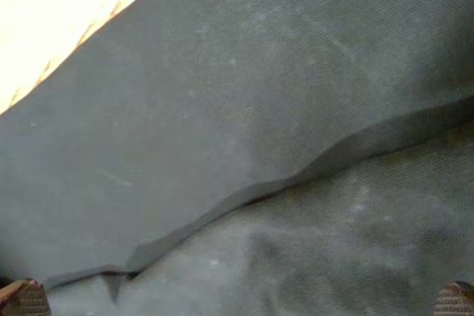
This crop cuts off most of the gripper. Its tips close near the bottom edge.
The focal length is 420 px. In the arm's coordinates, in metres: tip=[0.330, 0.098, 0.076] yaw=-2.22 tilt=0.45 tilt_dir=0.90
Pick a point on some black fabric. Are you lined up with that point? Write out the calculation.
Black fabric: at (302, 61)
Going straight down, the gripper lands at: (336, 158)
Gap right in the image ~ -0.017 m
Gap up in the image ~ 0.037 m
Image right, in the arm's axes = (cos(yaw), sin(yaw)) = (cos(-2.22), sin(-2.22)) = (-0.605, -0.797)
Image up, in the arm's axes = (-sin(yaw), cos(yaw)) = (0.797, -0.605)
Move = gap right * image right + gap up * image up = -0.017 * (-0.605, -0.797) + 0.037 * (0.797, -0.605) = (0.040, -0.009) m
Target = tip + move = (0.330, 0.098) + (0.040, -0.009) = (0.370, 0.089) m
Distance to move = sqrt(0.040**2 + (-0.009)**2) = 0.041 m
Lined up (within 0.02 m)? 0.041 >= 0.02, so no
